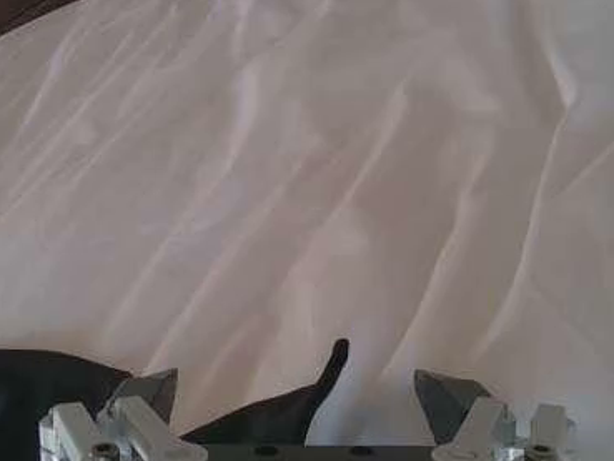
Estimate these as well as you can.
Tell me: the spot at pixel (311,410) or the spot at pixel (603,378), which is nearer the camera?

the spot at pixel (603,378)

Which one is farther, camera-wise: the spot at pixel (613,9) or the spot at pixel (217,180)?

the spot at pixel (217,180)

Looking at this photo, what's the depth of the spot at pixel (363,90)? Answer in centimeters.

approx. 41.5 cm

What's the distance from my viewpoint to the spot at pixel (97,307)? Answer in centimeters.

approx. 38.5 cm

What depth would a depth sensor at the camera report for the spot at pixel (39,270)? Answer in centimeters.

approx. 43.7 cm

